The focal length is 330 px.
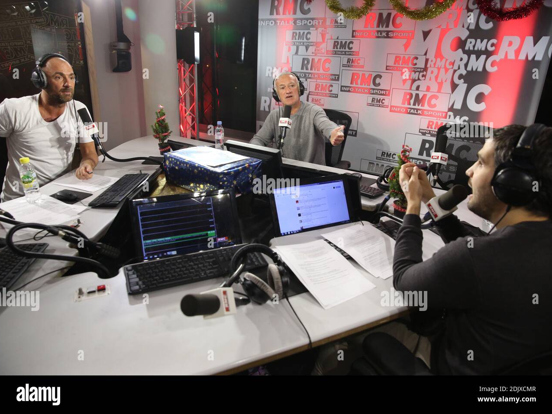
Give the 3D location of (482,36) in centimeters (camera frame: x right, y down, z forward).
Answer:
(211, -174, 339)

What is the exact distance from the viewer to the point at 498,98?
11.3ft

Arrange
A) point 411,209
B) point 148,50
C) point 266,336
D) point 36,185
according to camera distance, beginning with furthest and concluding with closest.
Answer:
point 148,50 > point 36,185 > point 411,209 > point 266,336

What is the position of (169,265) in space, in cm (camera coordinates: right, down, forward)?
(-42, 23, 132)

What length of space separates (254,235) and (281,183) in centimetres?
80

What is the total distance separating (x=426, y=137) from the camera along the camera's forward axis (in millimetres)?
3868

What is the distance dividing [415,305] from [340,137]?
5.37ft

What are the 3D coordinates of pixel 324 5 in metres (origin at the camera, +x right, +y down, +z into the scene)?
(0.59, -2.43, 4.01)

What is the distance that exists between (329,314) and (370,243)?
535mm

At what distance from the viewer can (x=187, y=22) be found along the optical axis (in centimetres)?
377

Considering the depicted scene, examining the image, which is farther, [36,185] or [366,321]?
[36,185]

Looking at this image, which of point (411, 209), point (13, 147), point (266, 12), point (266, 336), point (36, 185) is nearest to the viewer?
point (266, 336)

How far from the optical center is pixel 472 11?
3356 millimetres

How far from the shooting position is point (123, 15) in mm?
4017

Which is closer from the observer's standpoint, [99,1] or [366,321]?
[366,321]

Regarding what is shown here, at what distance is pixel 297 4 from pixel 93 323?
14.3 feet

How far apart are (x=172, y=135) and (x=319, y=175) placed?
7.44 feet

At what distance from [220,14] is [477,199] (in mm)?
4447

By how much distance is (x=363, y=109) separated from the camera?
4120 mm

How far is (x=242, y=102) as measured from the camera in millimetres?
4797

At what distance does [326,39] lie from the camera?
4109 mm

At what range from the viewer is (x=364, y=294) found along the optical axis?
1.28 metres
